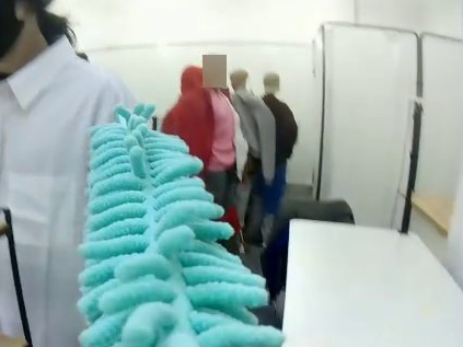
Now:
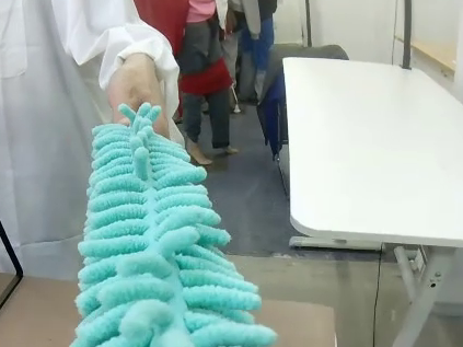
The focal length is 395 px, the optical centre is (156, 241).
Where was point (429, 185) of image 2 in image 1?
out of view
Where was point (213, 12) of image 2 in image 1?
[233, 162]
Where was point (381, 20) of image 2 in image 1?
[388, 171]
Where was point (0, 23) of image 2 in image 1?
[55, 200]
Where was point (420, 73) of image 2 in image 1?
[415, 241]
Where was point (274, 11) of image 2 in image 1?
[288, 156]
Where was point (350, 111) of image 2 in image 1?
[343, 290]
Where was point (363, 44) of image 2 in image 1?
[369, 194]
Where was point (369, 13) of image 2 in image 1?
[378, 164]
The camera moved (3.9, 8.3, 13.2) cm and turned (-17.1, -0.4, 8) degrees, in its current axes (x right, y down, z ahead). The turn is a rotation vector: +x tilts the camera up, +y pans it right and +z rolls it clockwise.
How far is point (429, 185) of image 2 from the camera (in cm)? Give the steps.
Same point in image 1: out of view, so can't triangulate
Depth ≈ 56.2 cm
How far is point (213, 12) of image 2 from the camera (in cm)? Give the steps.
Same point in image 1: (233, 162)
Lens distortion: too large to triangulate
Depth ≈ 192.4 cm
